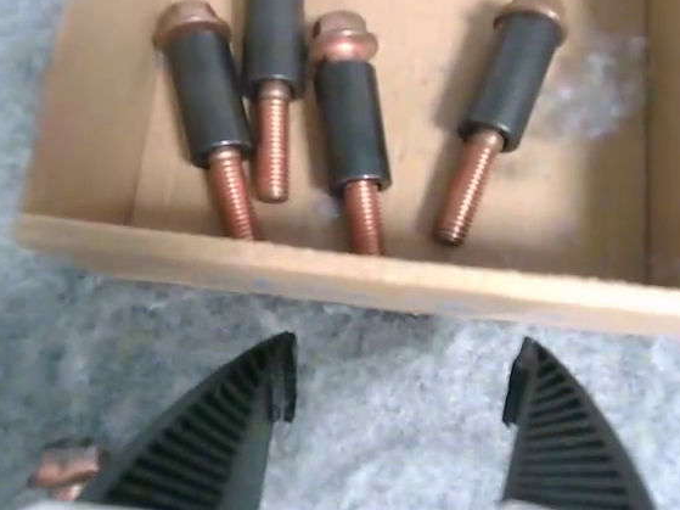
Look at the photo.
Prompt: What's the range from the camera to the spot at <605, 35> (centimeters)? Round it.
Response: 17 centimeters.

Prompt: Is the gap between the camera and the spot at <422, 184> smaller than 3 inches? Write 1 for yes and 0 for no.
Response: 0

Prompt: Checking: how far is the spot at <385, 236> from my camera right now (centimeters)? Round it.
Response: 15 centimeters.

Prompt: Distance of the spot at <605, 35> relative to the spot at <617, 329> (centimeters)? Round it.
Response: 9 centimeters.

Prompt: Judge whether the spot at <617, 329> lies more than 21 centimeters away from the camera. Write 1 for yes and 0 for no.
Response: 0

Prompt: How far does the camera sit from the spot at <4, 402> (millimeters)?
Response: 147 millimeters.

